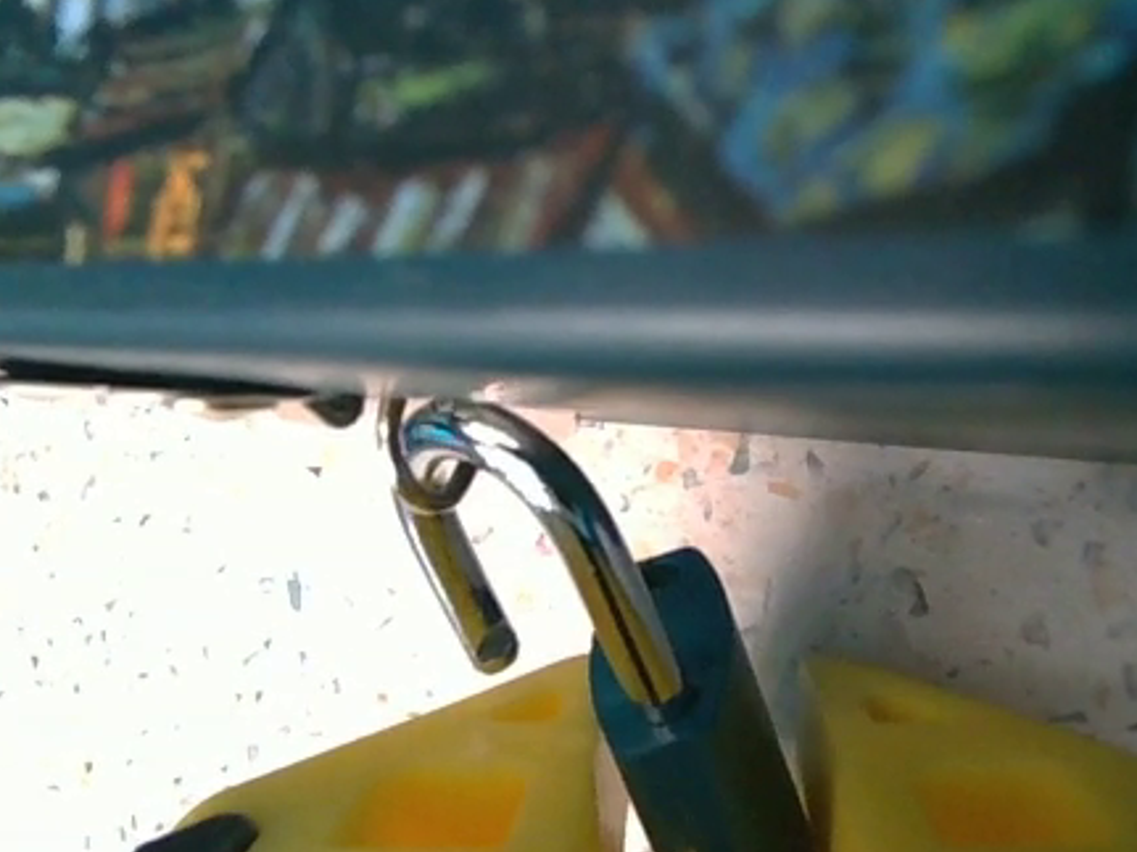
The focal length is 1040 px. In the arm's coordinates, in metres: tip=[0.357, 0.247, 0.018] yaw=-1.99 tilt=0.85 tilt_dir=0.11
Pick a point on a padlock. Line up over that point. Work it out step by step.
Padlock: at (700, 776)
Where the gripper would land: (754, 699)
Offset right in the image ≈ 0.010 m (measured parallel to the ground, though from here the point appears left of the landing spot)
Offset up in the image ≈ -0.002 m
Image right, in the arm's axes = (cos(yaw), sin(yaw)) = (cos(-1.99), sin(-1.99)) = (-0.407, -0.913)
Image up, in the arm's axes = (-sin(yaw), cos(yaw)) = (0.913, -0.407)
Move = offset right × image right + offset up × image up = 0.010 × (-0.407, -0.913) + (-0.002) × (0.913, -0.407) = (-0.006, -0.008) m
Goal = tip + move = (0.357, 0.247) + (-0.006, -0.008) = (0.351, 0.239) m
Length of the move = √((-0.006)² + (-0.008)²) = 0.010 m
Lined up to begin with (within 0.02 m)? 0.010 < 0.02, so yes
